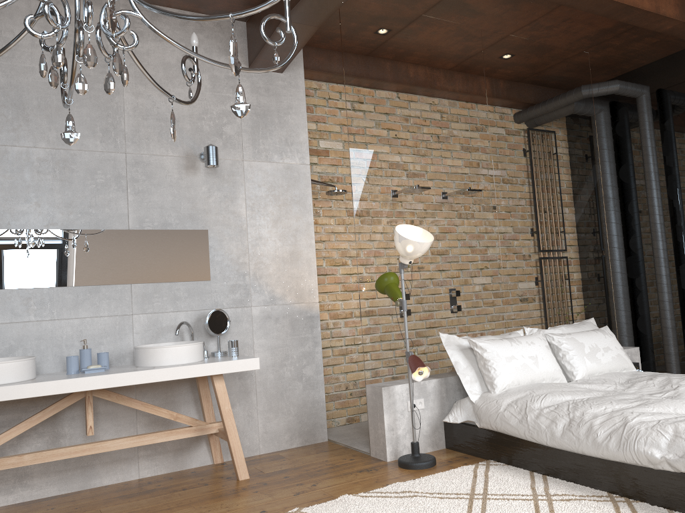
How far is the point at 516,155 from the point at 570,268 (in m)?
1.15

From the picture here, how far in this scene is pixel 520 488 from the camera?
3.24 metres

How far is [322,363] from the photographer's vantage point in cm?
475

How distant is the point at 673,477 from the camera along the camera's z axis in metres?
2.79

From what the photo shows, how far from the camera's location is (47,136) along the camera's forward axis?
392 cm

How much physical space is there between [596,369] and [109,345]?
351cm

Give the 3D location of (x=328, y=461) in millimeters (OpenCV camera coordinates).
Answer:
(-99, 1416, 4084)

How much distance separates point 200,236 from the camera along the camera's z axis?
4.35 metres

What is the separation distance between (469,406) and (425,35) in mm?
2916

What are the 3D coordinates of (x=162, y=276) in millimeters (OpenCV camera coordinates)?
(-1268, 139, 4189)

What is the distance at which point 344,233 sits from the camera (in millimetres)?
5469

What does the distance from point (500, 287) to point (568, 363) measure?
83 centimetres

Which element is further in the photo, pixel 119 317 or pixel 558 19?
pixel 558 19

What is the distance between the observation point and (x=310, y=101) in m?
5.42

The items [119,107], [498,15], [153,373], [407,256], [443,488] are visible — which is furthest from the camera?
[498,15]

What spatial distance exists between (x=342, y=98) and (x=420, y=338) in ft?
8.09

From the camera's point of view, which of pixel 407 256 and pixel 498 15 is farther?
pixel 498 15

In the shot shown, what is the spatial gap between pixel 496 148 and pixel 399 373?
2.12 metres

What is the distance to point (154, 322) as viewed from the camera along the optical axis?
4137mm

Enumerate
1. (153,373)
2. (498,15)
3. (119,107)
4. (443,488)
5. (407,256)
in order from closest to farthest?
(443,488) → (153,373) → (407,256) → (119,107) → (498,15)

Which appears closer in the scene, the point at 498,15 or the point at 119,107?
the point at 119,107

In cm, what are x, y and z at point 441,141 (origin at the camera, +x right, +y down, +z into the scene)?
(80, -92, 477)

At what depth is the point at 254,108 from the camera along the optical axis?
15.3 feet
